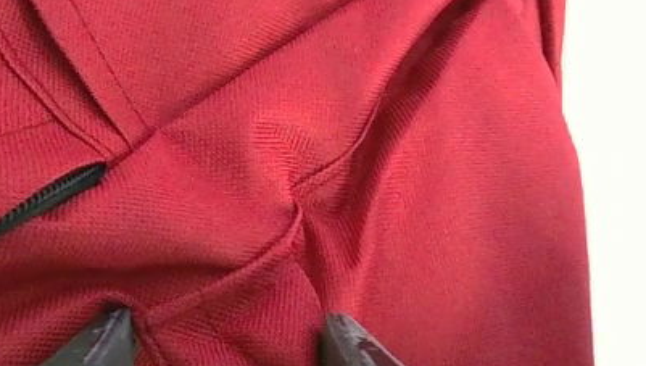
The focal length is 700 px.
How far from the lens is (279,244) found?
0.159 m

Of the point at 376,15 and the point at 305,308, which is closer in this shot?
the point at 305,308

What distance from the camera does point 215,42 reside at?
174mm

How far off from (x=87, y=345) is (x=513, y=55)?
15.8 cm

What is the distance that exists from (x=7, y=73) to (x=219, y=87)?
51 millimetres

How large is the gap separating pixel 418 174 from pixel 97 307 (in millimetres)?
91

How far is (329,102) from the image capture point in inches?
7.08

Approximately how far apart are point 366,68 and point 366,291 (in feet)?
0.191

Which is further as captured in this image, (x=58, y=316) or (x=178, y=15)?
(x=178, y=15)

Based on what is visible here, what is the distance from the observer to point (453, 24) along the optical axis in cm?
21.8

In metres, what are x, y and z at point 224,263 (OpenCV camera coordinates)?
(-0.022, 0.018, 0.150)

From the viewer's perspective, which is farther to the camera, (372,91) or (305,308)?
(372,91)

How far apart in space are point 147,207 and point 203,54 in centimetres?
4.7

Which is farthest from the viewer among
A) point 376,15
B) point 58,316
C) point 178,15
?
point 376,15

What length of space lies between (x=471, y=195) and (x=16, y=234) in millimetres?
119

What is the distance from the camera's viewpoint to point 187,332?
0.479ft

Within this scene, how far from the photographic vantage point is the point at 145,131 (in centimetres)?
15.7

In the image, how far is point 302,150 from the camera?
17.3 cm

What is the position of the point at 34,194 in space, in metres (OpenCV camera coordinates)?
(-0.059, 0.002, 0.135)

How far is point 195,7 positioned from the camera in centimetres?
17.2

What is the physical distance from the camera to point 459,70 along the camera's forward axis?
8.09 inches

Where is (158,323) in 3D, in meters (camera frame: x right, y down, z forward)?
(-0.035, 0.030, 0.143)

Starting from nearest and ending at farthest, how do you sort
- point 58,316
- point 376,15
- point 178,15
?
point 58,316, point 178,15, point 376,15
